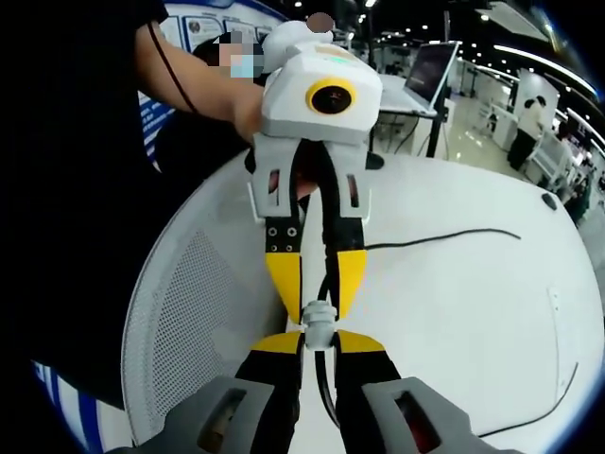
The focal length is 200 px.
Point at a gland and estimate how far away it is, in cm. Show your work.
Pixel: (320, 323)
Edges: (302, 325), (335, 325)
Size in pixels = 335 - 302 = 33 px
Actual size ≈ 2.0 cm
Distance from the camera = focal length · actual size / size in pixels = 200 · 2.0 / 33 = 12.1 cm
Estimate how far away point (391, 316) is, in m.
0.248
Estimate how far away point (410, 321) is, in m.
0.239
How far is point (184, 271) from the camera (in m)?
0.199
